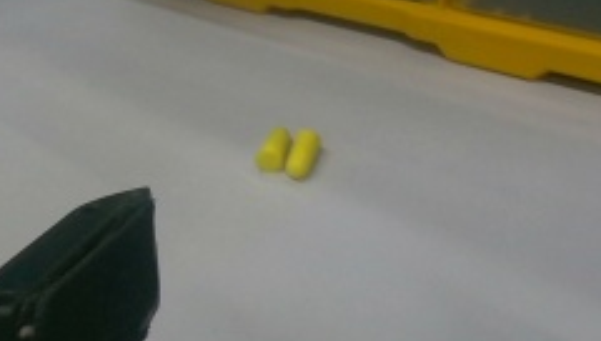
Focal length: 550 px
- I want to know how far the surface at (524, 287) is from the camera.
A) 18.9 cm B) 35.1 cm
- A
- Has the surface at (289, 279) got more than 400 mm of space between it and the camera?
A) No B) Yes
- A
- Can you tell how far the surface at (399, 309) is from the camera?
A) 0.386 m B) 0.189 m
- B
